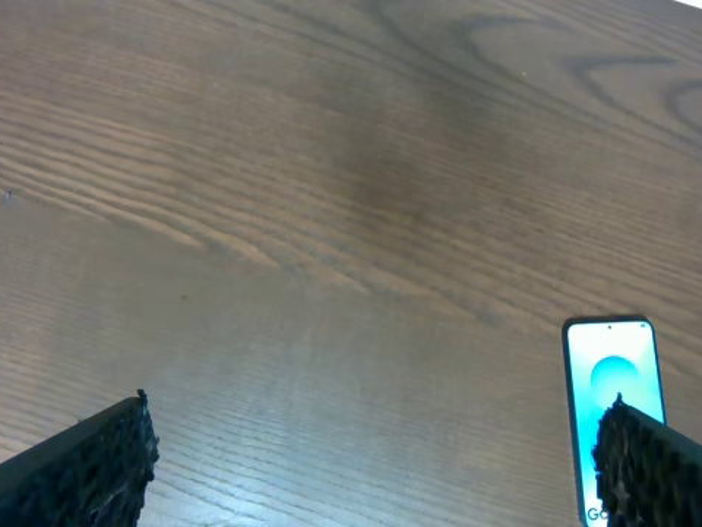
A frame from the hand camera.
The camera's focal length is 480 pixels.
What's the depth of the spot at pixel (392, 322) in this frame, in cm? 37
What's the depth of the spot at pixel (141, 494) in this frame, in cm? 10
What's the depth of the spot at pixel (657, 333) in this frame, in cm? 38
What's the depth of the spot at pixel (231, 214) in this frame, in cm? 38
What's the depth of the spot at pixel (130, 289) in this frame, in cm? 37
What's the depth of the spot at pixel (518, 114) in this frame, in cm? 41
